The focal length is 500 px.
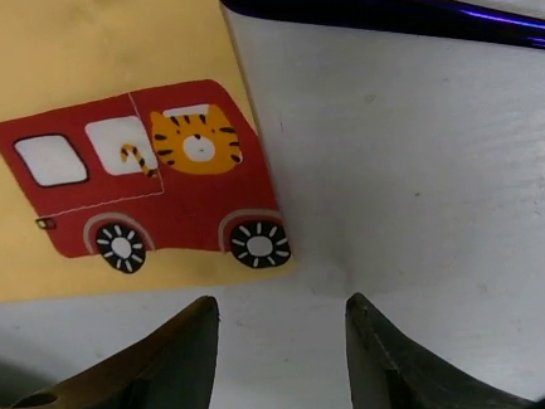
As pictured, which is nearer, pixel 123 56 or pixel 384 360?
pixel 384 360

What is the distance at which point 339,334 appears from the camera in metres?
0.162

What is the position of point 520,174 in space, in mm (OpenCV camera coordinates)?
(63, -8, 123)

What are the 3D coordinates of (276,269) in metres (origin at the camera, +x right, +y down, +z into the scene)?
(0.001, 0.020, 0.154)

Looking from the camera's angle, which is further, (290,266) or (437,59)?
(290,266)

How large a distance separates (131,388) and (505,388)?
133 mm

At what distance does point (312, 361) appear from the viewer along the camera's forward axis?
6.76 inches

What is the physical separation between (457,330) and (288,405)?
7.3cm

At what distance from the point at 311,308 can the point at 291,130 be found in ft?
0.199

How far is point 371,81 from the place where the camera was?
0.119m

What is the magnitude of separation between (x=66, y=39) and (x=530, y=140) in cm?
11.7

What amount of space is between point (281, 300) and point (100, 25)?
0.093 meters

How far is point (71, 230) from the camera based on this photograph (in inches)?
6.38

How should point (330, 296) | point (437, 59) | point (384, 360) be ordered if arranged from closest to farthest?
1. point (384, 360)
2. point (437, 59)
3. point (330, 296)

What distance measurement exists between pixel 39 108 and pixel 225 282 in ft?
0.241

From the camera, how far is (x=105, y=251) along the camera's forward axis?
16.4 cm

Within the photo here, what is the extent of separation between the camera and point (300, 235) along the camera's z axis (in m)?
0.146

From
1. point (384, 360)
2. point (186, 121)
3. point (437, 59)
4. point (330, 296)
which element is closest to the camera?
point (384, 360)

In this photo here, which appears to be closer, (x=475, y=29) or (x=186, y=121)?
(x=475, y=29)

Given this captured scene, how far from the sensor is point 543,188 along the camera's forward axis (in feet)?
0.404

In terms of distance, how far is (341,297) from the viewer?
154 mm

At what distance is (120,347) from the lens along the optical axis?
188 millimetres

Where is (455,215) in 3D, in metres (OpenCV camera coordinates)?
(0.049, 0.003, 0.132)
